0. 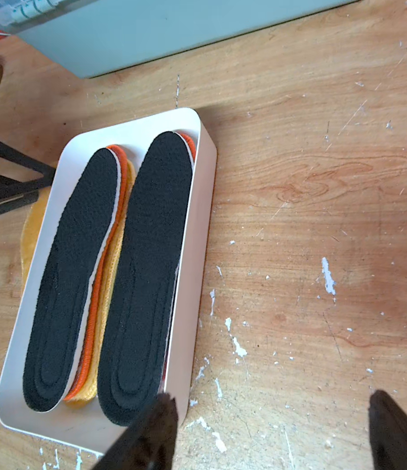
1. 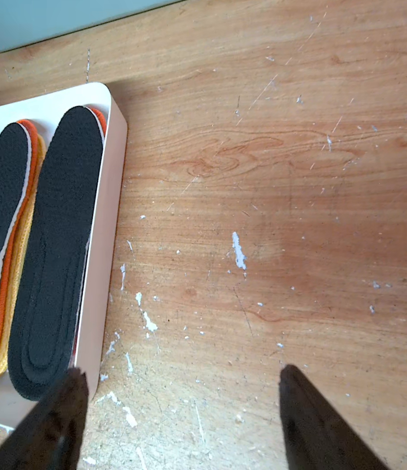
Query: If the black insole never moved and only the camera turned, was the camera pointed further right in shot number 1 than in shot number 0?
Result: yes
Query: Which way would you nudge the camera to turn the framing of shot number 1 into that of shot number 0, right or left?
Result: left
